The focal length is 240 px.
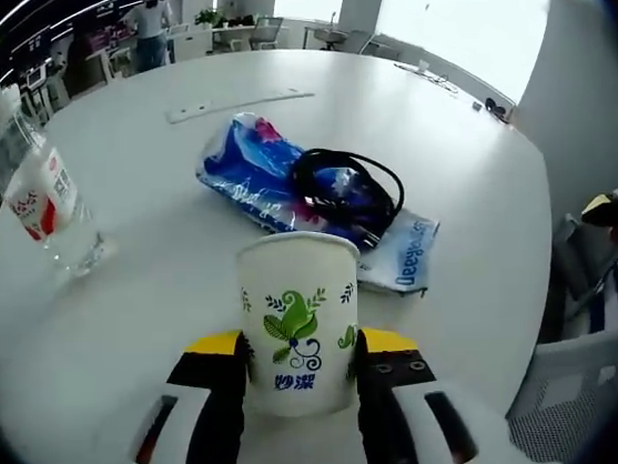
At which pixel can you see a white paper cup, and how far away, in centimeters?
(297, 325), 8.7 centimeters

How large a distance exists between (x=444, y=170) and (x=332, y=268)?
1.074 ft

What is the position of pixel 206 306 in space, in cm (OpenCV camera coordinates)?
(-7.3, 5.4, 15.1)

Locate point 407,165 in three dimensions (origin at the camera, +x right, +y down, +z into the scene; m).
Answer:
(0.141, -0.094, 0.305)

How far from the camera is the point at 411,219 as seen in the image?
0.720 ft

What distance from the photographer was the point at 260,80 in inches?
18.04

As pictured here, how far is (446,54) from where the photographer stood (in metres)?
1.518

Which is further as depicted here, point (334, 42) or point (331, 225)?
point (334, 42)

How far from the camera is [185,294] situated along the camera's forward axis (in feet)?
0.503

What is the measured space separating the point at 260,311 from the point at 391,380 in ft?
0.192

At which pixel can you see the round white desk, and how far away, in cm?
[451,164], 34.2 cm

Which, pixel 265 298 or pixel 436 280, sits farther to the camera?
pixel 436 280

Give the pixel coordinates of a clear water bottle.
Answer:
(46, 198)

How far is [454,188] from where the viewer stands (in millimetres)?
296

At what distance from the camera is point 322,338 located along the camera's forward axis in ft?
0.282

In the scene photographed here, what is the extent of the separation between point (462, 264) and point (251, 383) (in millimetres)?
226

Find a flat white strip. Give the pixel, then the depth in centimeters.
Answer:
(236, 103), 35.6 centimeters

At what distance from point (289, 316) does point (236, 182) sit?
143 mm

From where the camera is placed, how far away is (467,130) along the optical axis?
1.696ft

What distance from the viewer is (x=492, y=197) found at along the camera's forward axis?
31.1 centimetres
